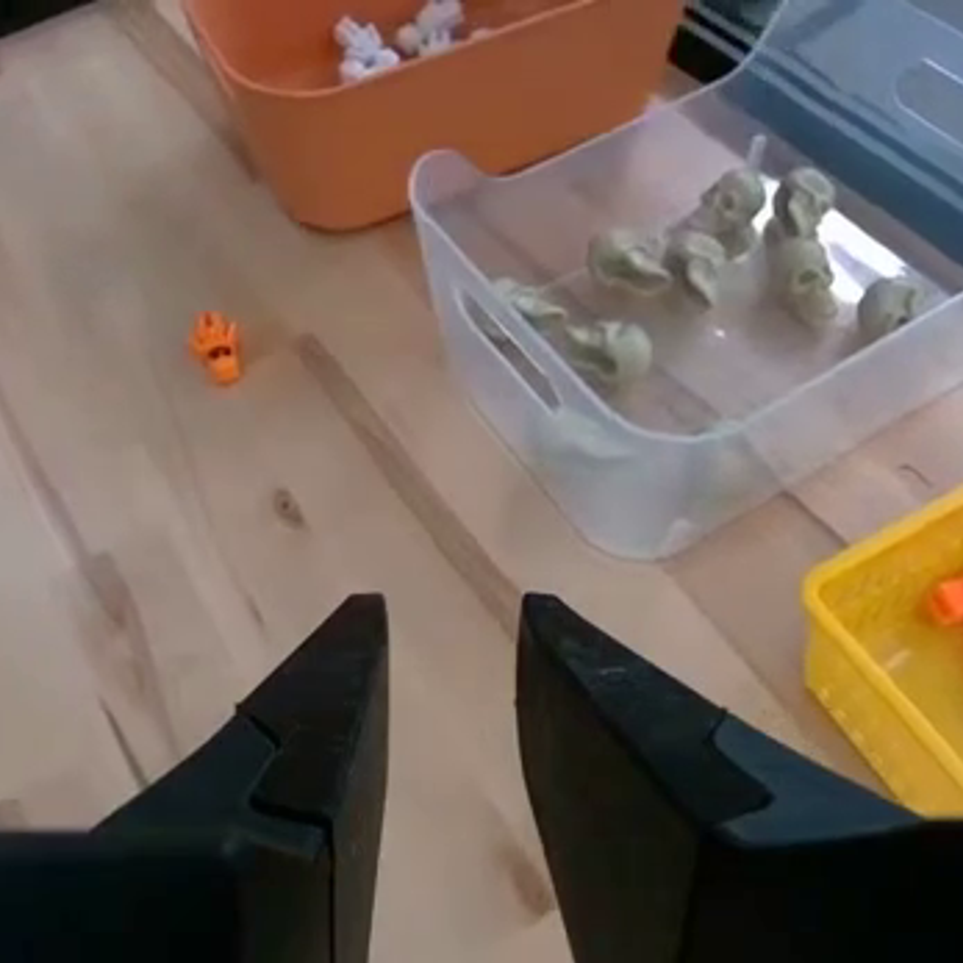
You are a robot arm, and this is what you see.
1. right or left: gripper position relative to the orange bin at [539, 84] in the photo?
left
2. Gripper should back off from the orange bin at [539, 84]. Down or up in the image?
down
